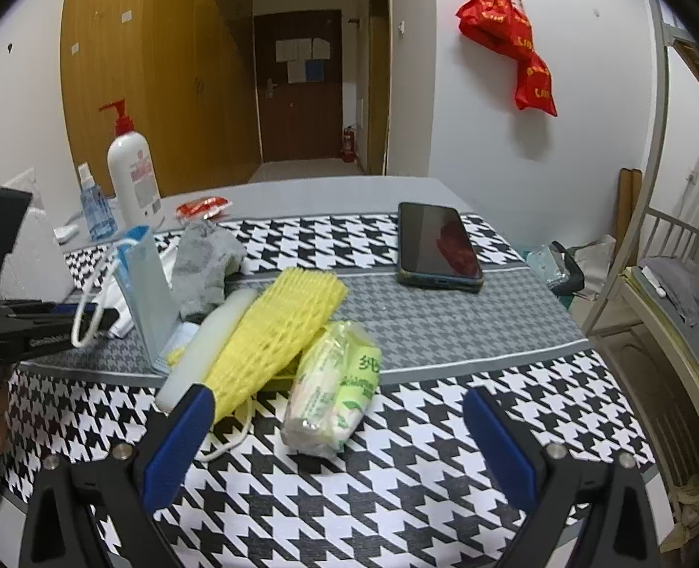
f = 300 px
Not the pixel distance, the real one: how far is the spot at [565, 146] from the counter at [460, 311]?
157 centimetres.
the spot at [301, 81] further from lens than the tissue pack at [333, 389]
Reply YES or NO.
YES.
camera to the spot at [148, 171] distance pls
32 centimetres.
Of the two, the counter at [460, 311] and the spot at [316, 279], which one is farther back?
The counter at [460, 311].
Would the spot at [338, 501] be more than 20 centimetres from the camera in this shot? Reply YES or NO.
NO.
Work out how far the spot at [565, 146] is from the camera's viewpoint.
113 centimetres.
